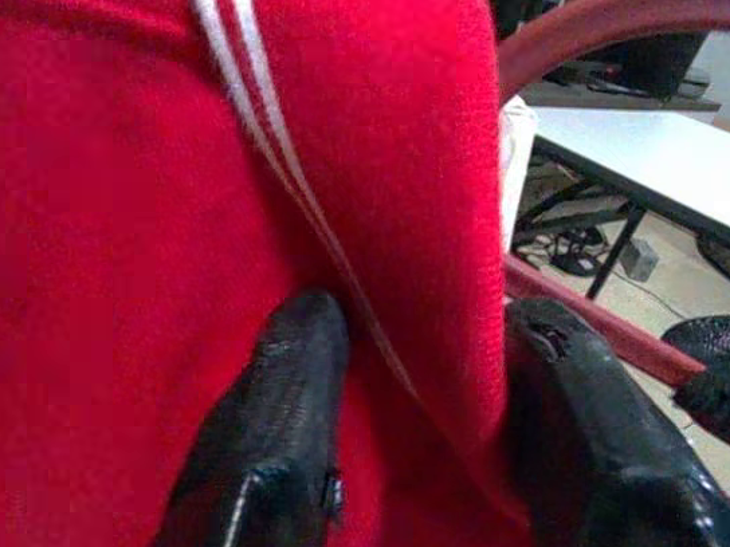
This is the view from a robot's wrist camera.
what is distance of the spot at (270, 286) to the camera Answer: 10.0 cm.
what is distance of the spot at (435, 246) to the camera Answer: 7.5 cm.
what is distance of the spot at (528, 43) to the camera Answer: 7.9 cm.
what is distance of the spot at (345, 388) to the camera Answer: 10.0 cm.
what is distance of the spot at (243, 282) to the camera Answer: 9.9 cm.
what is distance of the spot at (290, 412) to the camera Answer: 6.5 cm.
